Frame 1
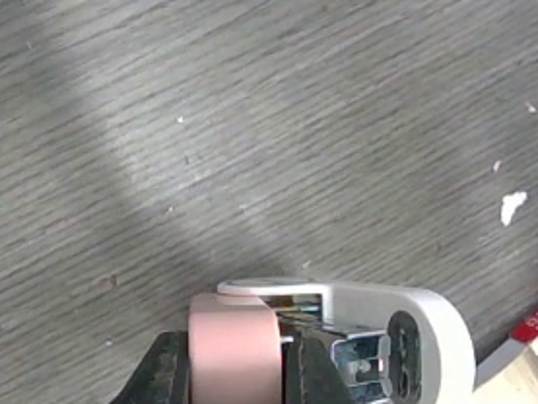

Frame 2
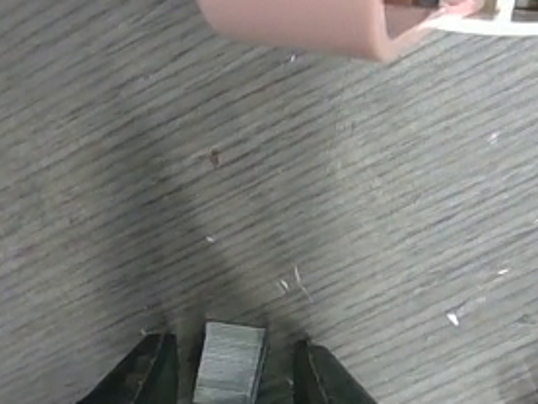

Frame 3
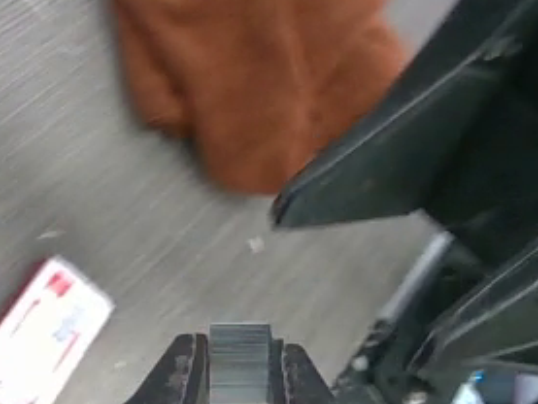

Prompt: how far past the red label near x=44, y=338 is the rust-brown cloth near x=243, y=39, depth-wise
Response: 2.7 in

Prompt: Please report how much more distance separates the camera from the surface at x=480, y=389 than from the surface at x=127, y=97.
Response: 5.8 in

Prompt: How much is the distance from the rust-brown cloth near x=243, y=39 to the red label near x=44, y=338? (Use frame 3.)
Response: 7.1 in

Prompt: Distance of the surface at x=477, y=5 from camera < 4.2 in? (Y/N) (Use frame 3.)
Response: N

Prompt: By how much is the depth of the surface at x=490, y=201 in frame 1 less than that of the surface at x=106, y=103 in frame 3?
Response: 7.0 in

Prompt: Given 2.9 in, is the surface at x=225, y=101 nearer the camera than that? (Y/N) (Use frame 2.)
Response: N

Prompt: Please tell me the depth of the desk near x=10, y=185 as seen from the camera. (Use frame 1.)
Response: 6.7 in

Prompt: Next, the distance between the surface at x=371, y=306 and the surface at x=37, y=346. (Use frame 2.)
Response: 2.6 in

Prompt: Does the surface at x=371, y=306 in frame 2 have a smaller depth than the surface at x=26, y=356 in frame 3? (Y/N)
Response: Y

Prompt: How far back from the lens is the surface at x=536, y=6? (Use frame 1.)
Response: 8.3 in

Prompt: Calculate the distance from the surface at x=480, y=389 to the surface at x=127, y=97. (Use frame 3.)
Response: 13.0 in

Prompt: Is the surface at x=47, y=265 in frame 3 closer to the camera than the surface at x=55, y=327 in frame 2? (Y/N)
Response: N

